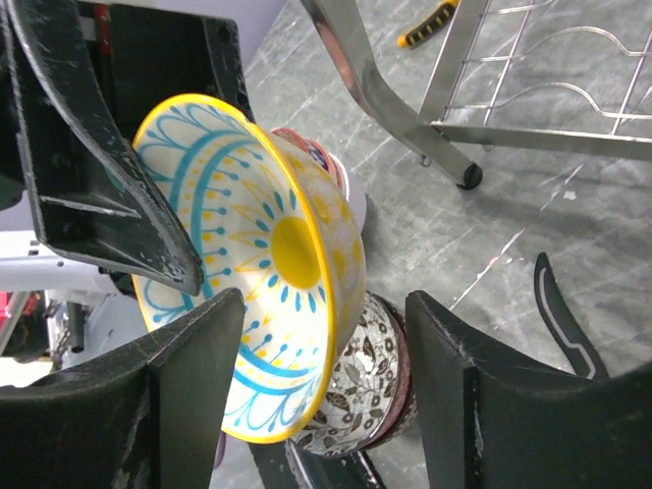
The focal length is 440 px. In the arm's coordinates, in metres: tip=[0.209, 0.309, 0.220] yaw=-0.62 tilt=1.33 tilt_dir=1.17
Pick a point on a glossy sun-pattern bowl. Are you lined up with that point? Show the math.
Glossy sun-pattern bowl: pixel (259, 204)
Where the gripper would land if it went straight down: (544, 355)
Offset right in the picture ≈ -0.037 m
Offset up in the picture ≈ 0.047 m
Picture right, in the arm's axes = (cos(yaw), sin(yaw)) = (cos(-0.62), sin(-0.62)) = (0.814, -0.581)
Picture up, in the arm's axes = (-sin(yaw), cos(yaw)) = (0.581, 0.814)
Move = offset right × picture right + offset up × picture up = -0.037 × (0.814, -0.581) + 0.047 × (0.581, 0.814) = (-0.003, 0.060) m
New position = tip + move = (0.209, 0.309) + (-0.003, 0.060) = (0.206, 0.369) m
Length of the move = √((-0.003)² + 0.060²) = 0.060 m
Lined up (within 0.02 m)? 0.060 ≥ 0.02, so no
